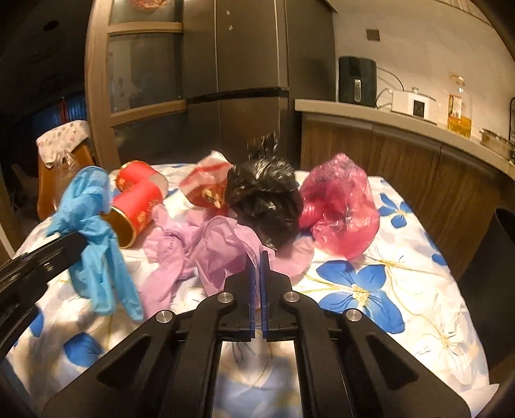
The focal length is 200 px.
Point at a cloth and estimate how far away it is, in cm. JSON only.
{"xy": [256, 379], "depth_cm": 9.4}
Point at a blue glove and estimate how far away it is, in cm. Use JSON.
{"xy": [100, 270], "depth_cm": 9.6}
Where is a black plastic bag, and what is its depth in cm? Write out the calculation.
Pixel: (261, 192)
Opposite edges: (247, 161), (290, 241)
Apparent size = √((290 − 247)² + (241 − 161)²) = 91 px
True size ≈ 7.7 cm
Distance from the camera = focal length × true size / apparent size = 200 × 7.7 / 91 = 16.9 cm
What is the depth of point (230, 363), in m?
0.104
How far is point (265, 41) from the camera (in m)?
0.590
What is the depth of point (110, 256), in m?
0.107
